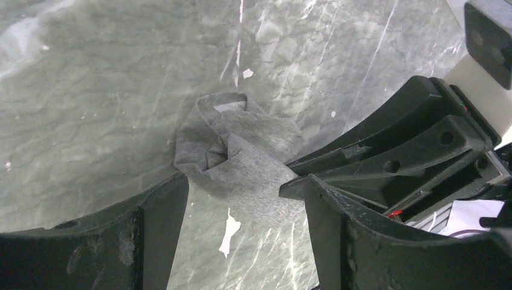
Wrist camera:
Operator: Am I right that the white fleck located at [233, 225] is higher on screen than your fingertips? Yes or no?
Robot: No.
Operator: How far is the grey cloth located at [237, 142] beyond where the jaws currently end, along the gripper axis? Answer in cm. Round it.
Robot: Still 4 centimeters.
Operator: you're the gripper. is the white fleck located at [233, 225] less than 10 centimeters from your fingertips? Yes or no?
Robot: yes
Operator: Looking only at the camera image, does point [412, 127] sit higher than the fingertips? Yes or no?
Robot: Yes.
